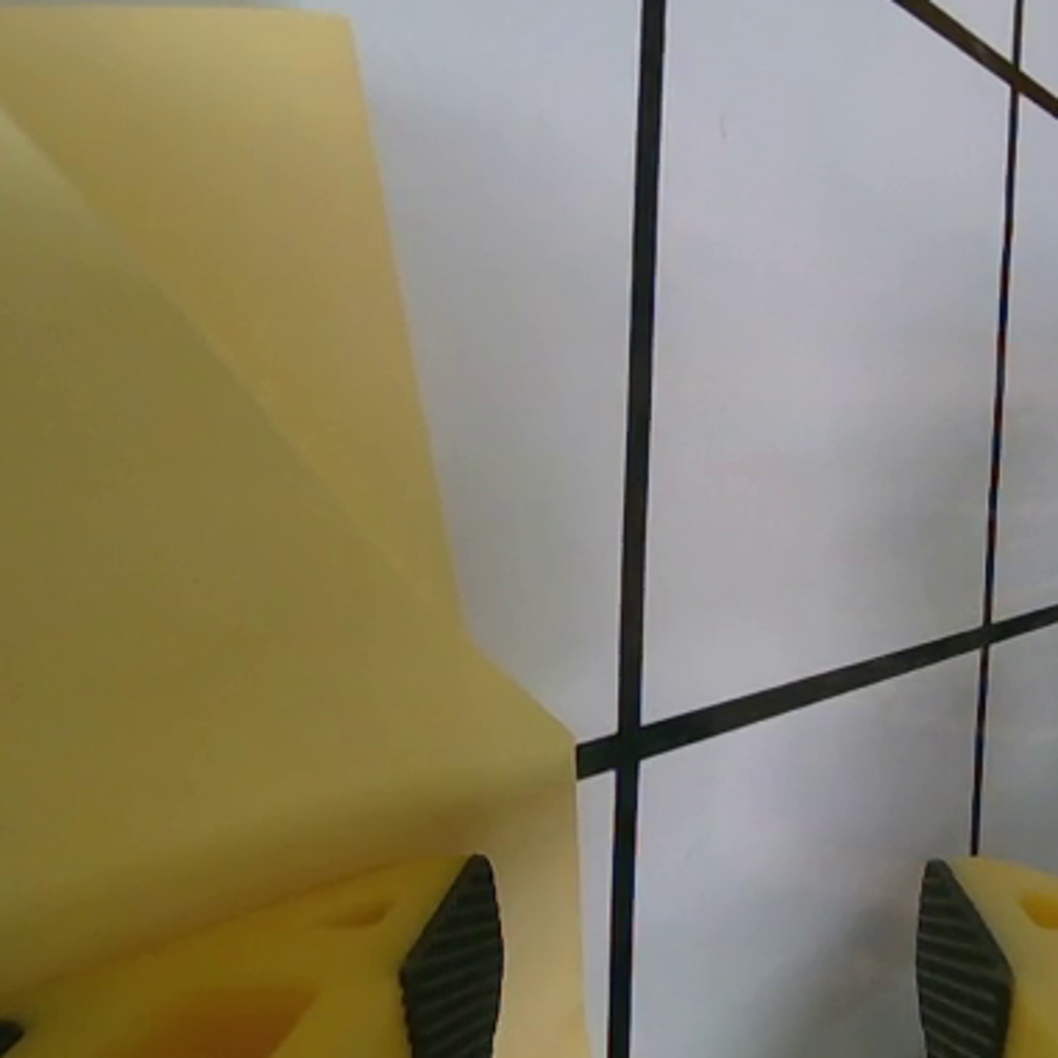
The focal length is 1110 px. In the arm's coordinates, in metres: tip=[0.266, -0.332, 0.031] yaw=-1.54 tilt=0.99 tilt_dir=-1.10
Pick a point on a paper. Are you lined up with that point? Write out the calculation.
Paper: at (148, 677)
Going straight down, the gripper lands at: (514, 842)
Error right in the image: about -0.036 m
Error up in the image: about 0.024 m
Image right, in the arm's axes = (cos(yaw), sin(yaw)) = (cos(-1.54), sin(-1.54)) = (0.031, -1.000)
Image up, in the arm's axes = (-sin(yaw), cos(yaw)) = (1.000, 0.031)
Move = error right * image right + error up * image up = -0.036 * (0.031, -1.000) + 0.024 * (1.000, 0.031) = (0.023, 0.037) m
Target = tip + move = (0.266, -0.332) + (0.023, 0.037) = (0.289, -0.295) m
Distance to move = sqrt(0.023^2 + 0.037^2) = 0.044 m
Lined up (within 0.02 m)? 0.044 >= 0.02, so no
